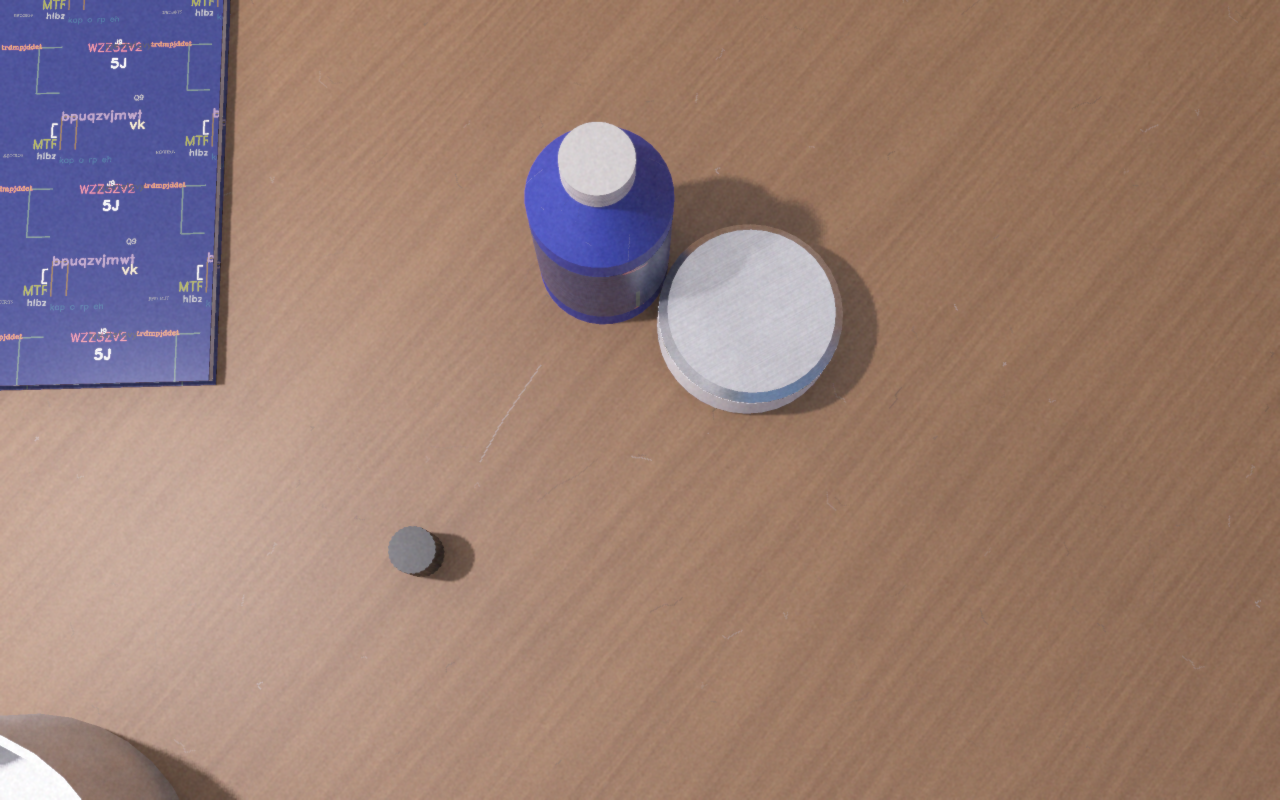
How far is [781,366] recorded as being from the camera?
57.5cm

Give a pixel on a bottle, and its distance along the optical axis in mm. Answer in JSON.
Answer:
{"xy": [601, 221], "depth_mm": 506}

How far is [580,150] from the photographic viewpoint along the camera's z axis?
489mm

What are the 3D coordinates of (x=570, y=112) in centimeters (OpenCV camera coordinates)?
(-3.5, -14.4, 63.5)

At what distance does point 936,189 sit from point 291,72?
12.91 inches

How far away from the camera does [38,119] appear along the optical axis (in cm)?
62.0

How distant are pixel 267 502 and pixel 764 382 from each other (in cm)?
23.9

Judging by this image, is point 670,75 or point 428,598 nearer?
point 428,598

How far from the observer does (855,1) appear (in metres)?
0.648

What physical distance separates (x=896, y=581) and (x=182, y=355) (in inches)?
13.85

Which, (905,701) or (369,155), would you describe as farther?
(369,155)

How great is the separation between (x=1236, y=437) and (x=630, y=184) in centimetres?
32.6

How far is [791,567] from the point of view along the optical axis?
592mm

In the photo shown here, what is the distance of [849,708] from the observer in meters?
0.580

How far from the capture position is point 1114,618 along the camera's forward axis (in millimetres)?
589

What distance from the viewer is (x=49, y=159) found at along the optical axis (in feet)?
2.021

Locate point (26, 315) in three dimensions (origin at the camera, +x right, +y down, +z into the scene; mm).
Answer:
(-291, -40, 601)

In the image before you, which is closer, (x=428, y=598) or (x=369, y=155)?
(x=428, y=598)
